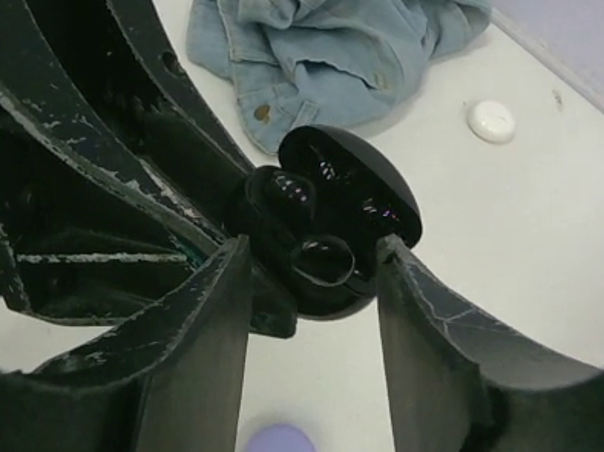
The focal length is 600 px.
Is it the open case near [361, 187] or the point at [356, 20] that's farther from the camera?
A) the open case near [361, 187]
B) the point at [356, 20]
B
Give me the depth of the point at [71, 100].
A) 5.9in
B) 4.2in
A
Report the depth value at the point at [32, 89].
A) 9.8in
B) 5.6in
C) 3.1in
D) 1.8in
B
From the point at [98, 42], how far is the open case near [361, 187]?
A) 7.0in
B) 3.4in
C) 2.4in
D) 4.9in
B
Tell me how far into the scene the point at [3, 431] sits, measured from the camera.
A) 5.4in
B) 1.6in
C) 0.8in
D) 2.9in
B
